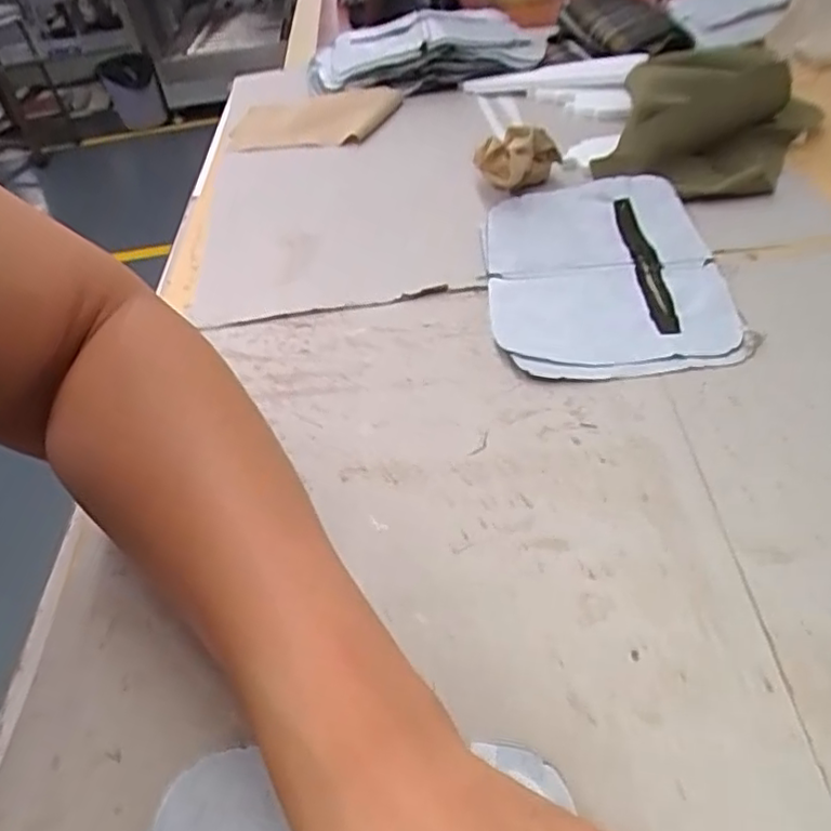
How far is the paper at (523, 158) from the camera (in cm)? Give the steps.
Endpoints: (483, 177), (553, 140)
Actual size ≈ 6.1 cm
Size in pixels = √((553 - 483)² + (177 - 140)²) = 79 px
Focal length ≈ 700 px
Depth = focal length · actual size / size in pixels = 700 · 6.1 / 79 = 54.1 cm
